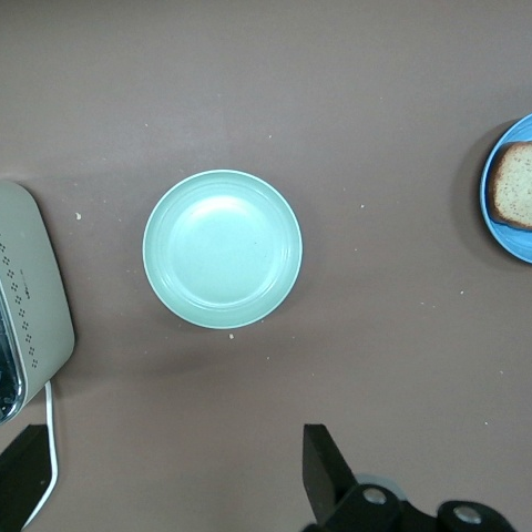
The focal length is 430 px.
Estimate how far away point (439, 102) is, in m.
0.534
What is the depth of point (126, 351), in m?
0.575
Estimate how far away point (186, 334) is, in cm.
57.2
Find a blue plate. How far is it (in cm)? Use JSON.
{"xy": [222, 243], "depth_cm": 55.0}
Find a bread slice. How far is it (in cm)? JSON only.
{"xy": [523, 180], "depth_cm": 52.1}
